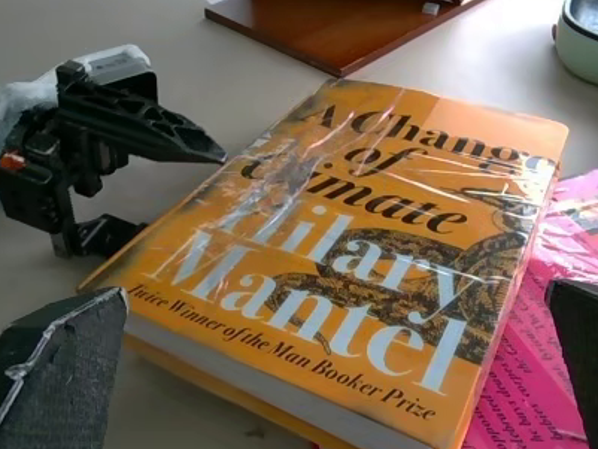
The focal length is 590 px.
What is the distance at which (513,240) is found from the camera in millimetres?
243

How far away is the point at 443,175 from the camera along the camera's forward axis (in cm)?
27.4

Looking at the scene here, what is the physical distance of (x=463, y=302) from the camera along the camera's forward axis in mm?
218

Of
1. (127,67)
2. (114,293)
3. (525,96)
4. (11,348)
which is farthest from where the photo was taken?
(525,96)

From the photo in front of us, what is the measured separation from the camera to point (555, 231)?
29.5 centimetres

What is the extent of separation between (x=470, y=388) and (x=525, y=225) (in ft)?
0.289

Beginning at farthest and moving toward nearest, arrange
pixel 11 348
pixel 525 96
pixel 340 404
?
1. pixel 525 96
2. pixel 340 404
3. pixel 11 348

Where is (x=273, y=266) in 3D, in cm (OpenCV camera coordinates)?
(-1.0, 1.6, 23.0)

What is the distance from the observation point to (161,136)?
0.247 m

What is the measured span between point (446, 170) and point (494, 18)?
0.354m

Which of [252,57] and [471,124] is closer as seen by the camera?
[471,124]

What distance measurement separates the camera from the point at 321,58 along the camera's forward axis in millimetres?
468

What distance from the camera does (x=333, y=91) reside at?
33.3 centimetres

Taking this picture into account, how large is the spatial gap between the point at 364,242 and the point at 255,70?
0.869 ft

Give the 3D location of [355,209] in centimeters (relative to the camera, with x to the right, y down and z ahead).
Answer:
(2.4, -0.6, 25.6)

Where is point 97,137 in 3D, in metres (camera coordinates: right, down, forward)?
(-0.089, -0.038, 0.257)

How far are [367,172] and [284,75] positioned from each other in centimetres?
21.1

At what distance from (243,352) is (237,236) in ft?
0.191

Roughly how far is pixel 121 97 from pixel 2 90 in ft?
0.181

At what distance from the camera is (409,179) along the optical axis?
27.2cm

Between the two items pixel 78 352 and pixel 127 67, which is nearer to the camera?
pixel 78 352

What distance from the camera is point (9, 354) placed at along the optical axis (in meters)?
0.070

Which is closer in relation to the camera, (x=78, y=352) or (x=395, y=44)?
(x=78, y=352)
